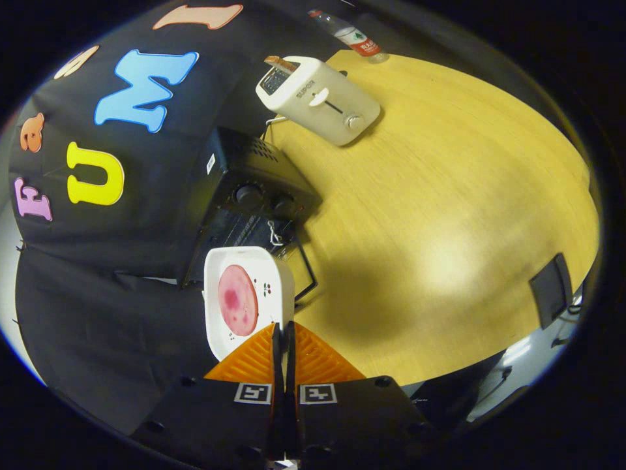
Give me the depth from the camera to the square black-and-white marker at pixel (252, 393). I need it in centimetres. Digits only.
5.4
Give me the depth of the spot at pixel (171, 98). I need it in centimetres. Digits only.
39.7
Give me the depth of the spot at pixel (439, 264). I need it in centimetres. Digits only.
21.8
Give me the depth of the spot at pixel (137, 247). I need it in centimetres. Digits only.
73.9
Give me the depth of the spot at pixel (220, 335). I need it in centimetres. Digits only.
20.0
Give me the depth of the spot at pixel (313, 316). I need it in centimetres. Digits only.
33.6
